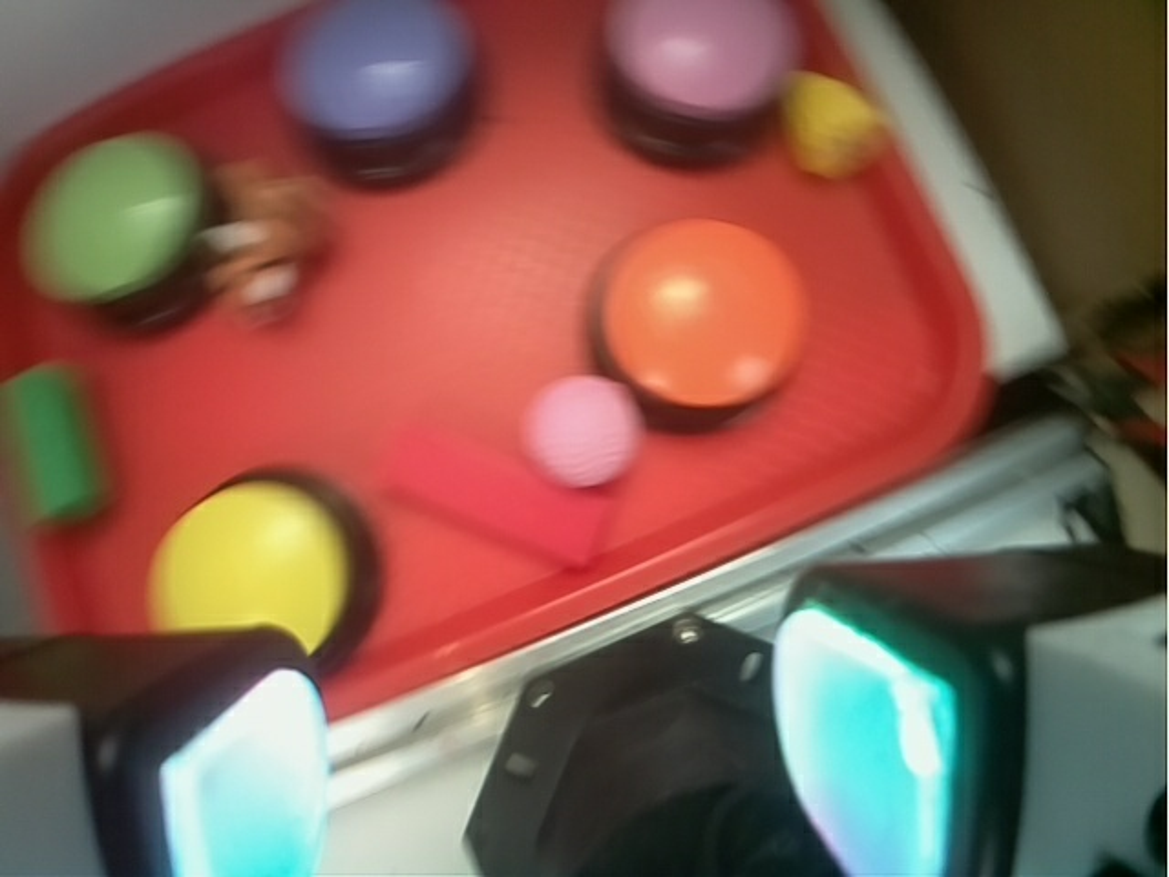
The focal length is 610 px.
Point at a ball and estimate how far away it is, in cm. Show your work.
Pixel: (581, 430)
Endpoints: (582, 377), (582, 488)
Size in pixels = 488 − 377 = 111 px
Actual size ≈ 4.3 cm
Distance = focal length × actual size ÷ size in pixels = 610 × 4.3 ÷ 111 = 23.6 cm
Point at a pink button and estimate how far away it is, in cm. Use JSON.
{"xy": [700, 52], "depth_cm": 23.6}
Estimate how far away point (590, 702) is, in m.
0.221
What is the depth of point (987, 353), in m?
0.246
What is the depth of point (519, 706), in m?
0.224
